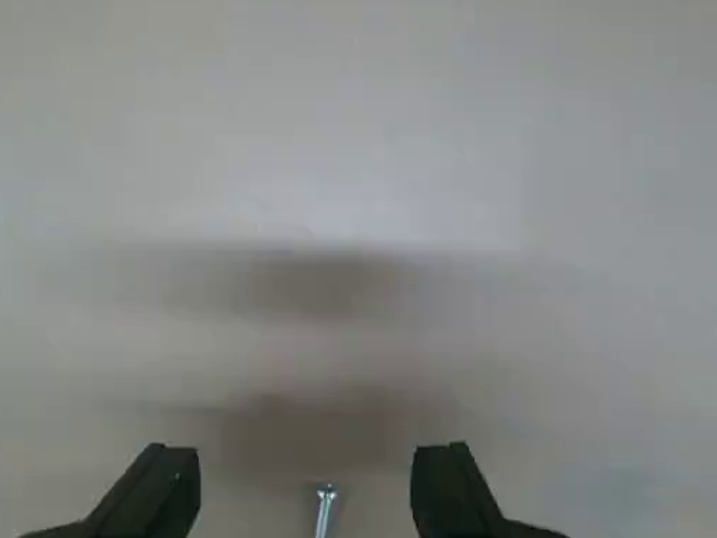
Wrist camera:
At what distance from the camera does the point at (323, 357) appear in cm? Format: JSON
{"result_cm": 24.5}

What is the distance between the camera and the screw @ (326, 514) in cm? Format: JSON
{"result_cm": 24.7}

In the actual world, the screw @ (326, 514) is how far from the point at (364, 89) in cm? Format: JSON
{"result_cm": 19.3}

How far from the camera would you say the point at (543, 252) is in cm? Format: JSON
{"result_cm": 24.6}

Range to the point at (502, 416) in cm? Format: JSON
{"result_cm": 24.9}

How far off is the point at (348, 513) from the point at (323, 357) in cm? Format: JSON
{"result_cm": 7.5}

Distance of the point at (348, 513) from the lens in cm? Format: JSON
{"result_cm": 24.9}

